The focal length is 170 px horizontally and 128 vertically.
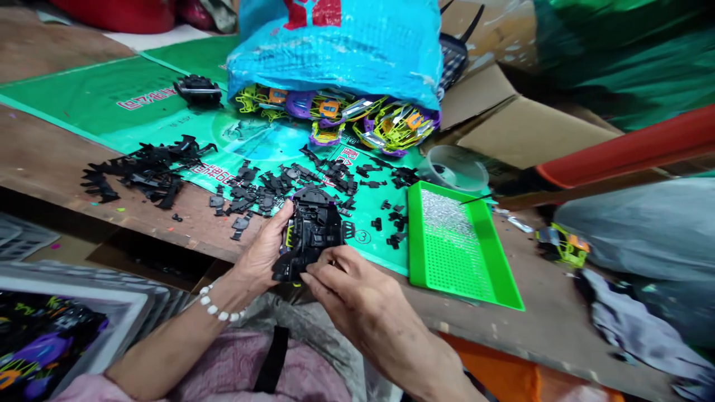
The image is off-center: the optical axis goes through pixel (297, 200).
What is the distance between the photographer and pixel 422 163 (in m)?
0.412

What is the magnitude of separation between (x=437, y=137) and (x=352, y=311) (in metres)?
0.505

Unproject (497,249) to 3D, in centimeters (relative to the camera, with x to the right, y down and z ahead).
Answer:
(34.0, 11.0, 29.7)

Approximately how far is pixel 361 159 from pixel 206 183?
12.67 inches

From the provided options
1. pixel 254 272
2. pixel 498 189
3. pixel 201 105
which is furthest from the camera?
pixel 201 105

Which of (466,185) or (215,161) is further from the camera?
(466,185)

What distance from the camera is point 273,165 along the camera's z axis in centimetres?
32.8

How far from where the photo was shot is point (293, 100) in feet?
1.111

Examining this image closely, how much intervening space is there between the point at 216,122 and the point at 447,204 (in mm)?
525

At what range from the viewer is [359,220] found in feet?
0.997

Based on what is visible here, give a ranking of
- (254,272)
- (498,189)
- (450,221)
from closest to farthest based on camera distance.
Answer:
(254,272), (498,189), (450,221)

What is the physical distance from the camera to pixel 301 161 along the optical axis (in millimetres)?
352

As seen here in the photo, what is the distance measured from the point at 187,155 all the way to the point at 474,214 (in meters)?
0.558

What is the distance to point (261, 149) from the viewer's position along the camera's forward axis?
1.138 feet

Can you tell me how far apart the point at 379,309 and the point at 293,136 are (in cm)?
39.8

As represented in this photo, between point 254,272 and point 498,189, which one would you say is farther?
point 498,189

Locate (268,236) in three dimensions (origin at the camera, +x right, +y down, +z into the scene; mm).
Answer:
(-31, 51, 189)

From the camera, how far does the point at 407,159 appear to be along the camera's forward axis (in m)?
0.406

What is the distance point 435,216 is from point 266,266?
333 mm

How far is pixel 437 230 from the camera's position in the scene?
31.8 centimetres

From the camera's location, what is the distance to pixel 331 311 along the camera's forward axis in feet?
0.479

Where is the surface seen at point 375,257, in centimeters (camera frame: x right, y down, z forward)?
(12.1, 11.8, 27.4)

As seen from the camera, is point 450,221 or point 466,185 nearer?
point 450,221
